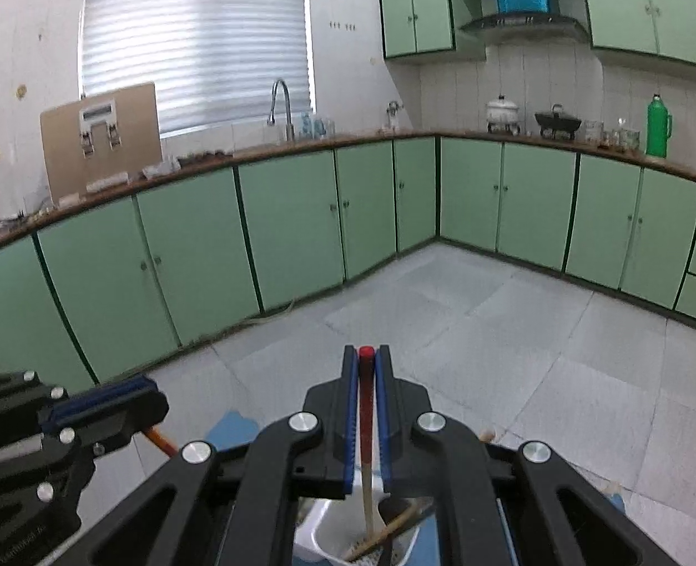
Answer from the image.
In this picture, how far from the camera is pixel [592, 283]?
Approximately 1567 mm.
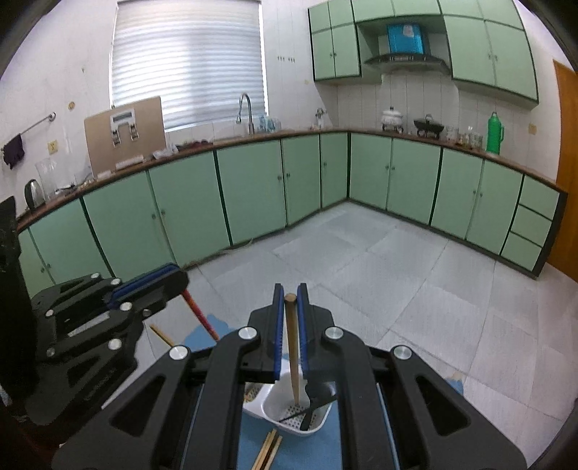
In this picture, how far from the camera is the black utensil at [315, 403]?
Approximately 203 mm.
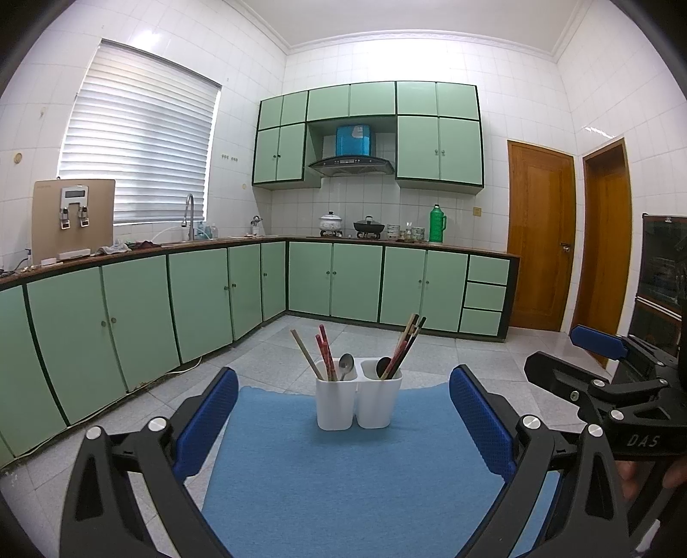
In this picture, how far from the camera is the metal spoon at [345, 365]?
Approximately 467 mm.
